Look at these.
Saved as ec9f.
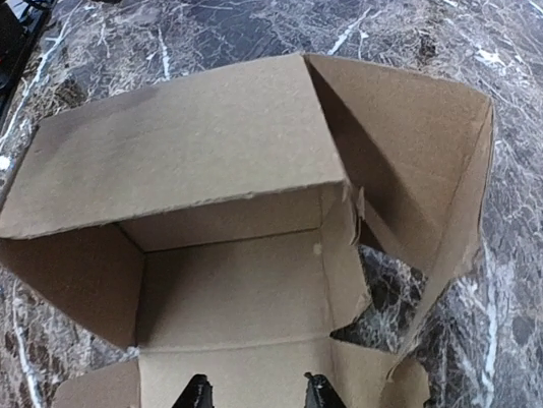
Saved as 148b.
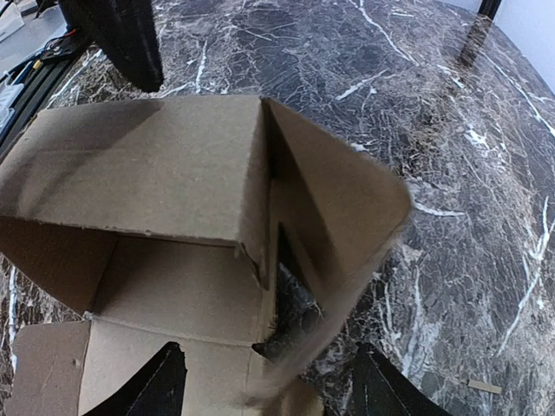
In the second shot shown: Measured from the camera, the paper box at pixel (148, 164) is 81 millimeters away.
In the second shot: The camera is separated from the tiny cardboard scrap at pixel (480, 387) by 131 millimeters.
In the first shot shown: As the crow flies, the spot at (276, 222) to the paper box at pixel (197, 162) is 100 millimeters.
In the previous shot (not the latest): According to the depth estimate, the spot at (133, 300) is 172 millimeters from the camera.
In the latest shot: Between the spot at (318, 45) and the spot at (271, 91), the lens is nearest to the spot at (271, 91).
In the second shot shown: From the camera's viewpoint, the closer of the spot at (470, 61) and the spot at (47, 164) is the spot at (47, 164).
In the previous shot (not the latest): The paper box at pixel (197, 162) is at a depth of 86 millimeters.
